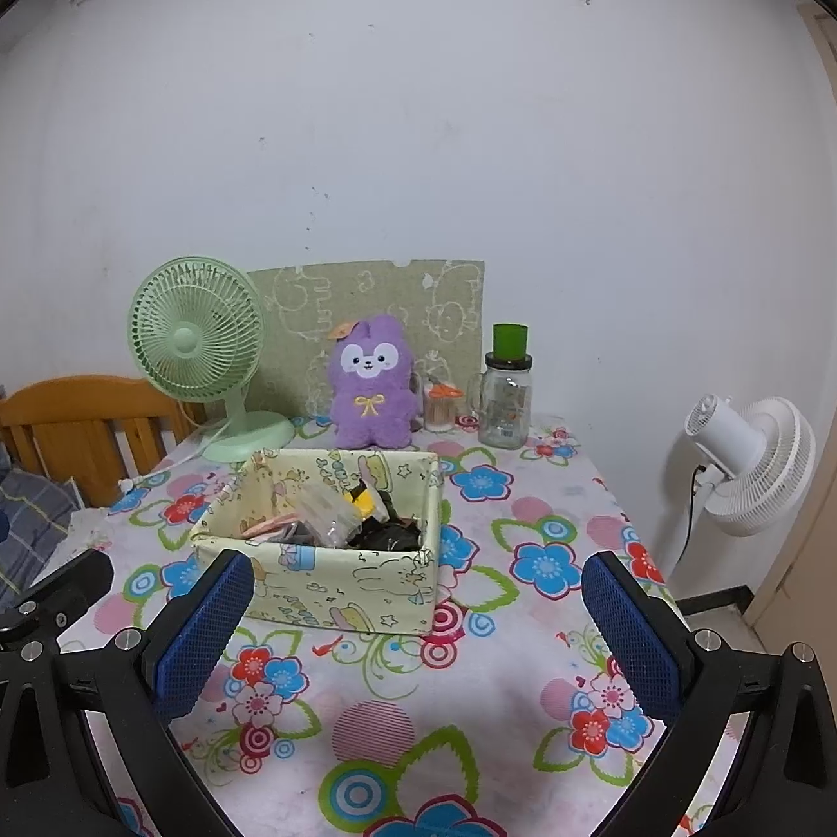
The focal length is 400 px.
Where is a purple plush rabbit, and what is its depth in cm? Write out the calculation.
Location: (375, 405)
Opposite edges: (331, 384), (409, 380)
Apparent size = √((409 - 331)² + (384 - 380)²) = 78 px
Real size ≈ 12.6 cm
Distance from the camera = focal length · real size / apparent size = 400 · 12.6 / 78 = 64.6 cm
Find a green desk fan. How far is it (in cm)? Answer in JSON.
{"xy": [196, 315], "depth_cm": 45.0}
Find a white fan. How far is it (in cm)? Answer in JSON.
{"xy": [754, 463], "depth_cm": 52.9}
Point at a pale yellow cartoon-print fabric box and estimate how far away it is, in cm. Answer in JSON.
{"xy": [303, 585], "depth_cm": 27.9}
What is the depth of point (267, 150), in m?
0.529
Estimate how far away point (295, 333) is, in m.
0.685
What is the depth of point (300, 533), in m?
0.340
